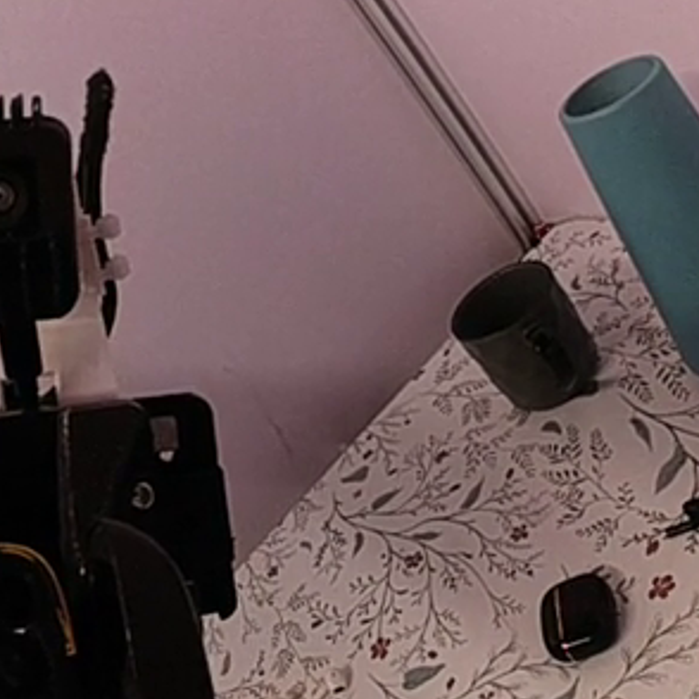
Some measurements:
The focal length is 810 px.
Dragging the dark cup to the right in the image: away from the centre or toward the centre? away from the centre
Hit the dark cup sideways toward the farthest side edge of the frame. Which way is that, left or right? left
